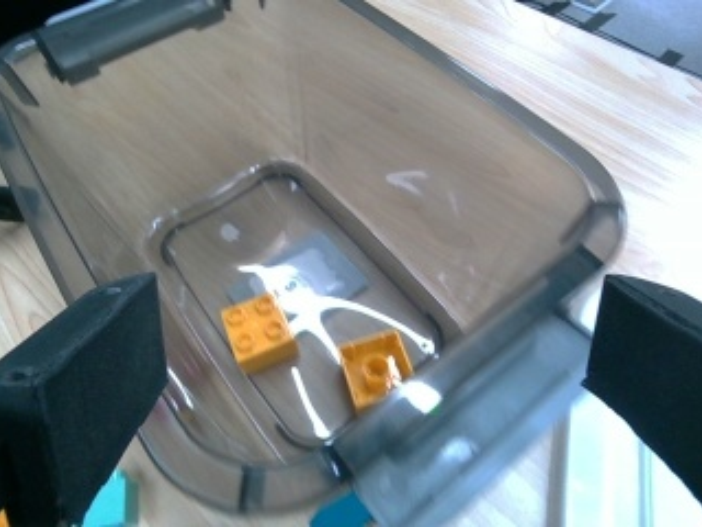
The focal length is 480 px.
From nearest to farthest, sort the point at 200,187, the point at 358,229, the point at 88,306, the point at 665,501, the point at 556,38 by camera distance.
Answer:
1. the point at 88,306
2. the point at 665,501
3. the point at 358,229
4. the point at 200,187
5. the point at 556,38

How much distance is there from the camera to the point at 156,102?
267 mm

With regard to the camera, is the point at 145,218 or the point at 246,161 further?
the point at 246,161

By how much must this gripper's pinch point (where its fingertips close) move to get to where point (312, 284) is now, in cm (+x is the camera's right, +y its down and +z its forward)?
(-2.9, 0.6, 17.3)

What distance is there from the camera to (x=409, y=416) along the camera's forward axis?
0.12 m

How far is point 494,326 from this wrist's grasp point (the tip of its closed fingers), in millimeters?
40

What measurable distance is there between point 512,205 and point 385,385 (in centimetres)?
10.2

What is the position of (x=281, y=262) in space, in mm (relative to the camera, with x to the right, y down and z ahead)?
(-43, -1, 294)

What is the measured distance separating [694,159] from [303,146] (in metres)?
0.27

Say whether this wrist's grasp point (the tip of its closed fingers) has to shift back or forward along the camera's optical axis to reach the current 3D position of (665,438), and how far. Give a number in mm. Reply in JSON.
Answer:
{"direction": "back", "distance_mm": 35}

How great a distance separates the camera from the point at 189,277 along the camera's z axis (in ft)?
0.95

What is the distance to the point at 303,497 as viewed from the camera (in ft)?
0.36

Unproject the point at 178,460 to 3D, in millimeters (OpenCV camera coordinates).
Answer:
(-41, 47, 112)

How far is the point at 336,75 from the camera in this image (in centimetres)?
25.7

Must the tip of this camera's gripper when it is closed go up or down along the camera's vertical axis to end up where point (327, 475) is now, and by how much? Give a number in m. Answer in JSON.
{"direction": "down", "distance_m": 0.043}

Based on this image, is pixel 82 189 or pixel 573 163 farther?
pixel 82 189

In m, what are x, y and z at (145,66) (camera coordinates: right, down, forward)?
(-0.110, -0.105, 0.251)

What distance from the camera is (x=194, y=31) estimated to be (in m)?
0.25

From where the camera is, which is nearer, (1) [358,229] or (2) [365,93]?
(2) [365,93]

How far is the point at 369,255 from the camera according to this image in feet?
0.97

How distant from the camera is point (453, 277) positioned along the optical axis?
0.28 meters

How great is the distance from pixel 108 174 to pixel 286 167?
0.12 m

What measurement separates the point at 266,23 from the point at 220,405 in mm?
212

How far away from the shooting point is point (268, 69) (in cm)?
29.0

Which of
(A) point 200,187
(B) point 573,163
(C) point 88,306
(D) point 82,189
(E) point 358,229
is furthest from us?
(A) point 200,187

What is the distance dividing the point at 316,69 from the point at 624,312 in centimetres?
22.9

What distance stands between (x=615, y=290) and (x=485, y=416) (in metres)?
0.06
